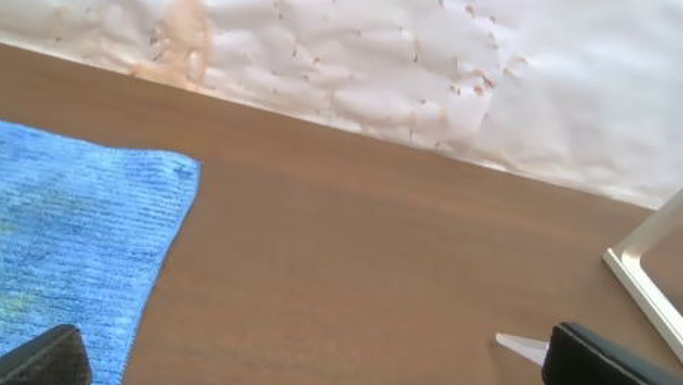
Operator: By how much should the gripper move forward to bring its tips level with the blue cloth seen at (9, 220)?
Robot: Roughly 20.3 centimetres.
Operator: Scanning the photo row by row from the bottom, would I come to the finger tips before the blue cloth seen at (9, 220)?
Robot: Yes.
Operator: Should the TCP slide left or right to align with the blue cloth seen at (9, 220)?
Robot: Left, judging by the image.
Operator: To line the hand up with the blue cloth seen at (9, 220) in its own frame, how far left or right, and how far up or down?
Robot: Move 22.2 centimetres to the left and 10.4 centimetres down.
